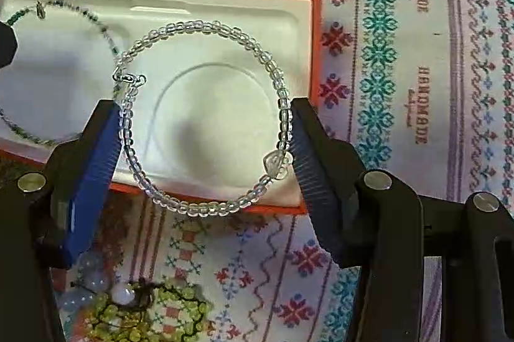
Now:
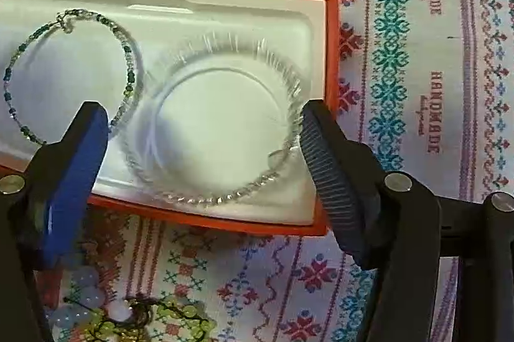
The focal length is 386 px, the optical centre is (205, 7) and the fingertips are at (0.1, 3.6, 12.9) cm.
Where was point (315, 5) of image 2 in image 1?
[302, 5]
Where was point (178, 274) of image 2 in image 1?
[178, 259]
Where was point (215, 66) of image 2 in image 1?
[212, 62]
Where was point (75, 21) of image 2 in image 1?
[83, 22]
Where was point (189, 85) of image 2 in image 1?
[188, 80]
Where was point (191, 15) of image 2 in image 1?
[188, 16]
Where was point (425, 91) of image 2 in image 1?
[413, 85]
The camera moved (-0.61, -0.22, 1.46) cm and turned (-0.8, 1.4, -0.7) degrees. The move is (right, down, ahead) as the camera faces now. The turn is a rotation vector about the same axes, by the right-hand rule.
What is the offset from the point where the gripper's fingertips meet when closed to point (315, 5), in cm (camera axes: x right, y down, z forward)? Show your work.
Match in image 1: (302, 5)
Lens distortion: small
With the camera's turn undone = (302, 5) rotated by (0.8, -1.4, 0.7) degrees = (292, 1)
Parallax in x = 292 - 315 = -23 px
Pixels from centre = 292 - 205 = 87 px
Depth = (focal length · move right - pixels from centre · move ahead) / parallax = (386 · (-0.61) - 87 · 1.46) / (-23) = (-235.46 - 127.02) / (-23) = -362.48 / (-23) = 15.8 cm
Right of the camera = (x - centre x) · depth / focal length = (315 - 205) · 15.8 / 386 = 4.5 cm
Down from the camera = (y - centre y) · depth / focal length = (5 - 7) · 15.8 / 386 = -0.1 cm
From the fingertips = (right, down, depth) - fingertips = (4.5, -0.1, 15.8) - (0.1, 3.6, 12.9) = (4.4, -3.7, 2.9) cm
Would the fingertips close on that exact spot? no
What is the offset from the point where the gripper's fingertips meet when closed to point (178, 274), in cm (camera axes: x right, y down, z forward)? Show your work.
Match in image 1: (178, 259)
Lens distortion: too large to triangulate
Estimated depth ≈ 14.5 cm
Right of the camera ≈ -1.3 cm
Down from the camera ≈ 12.2 cm
From the fingertips = (right, down, depth) - fingertips = (-1.3, 12.2, 14.5) - (0.1, 3.6, 12.9) = (-1.4, 8.6, 1.6) cm
Would the fingertips close on that exact spot? no
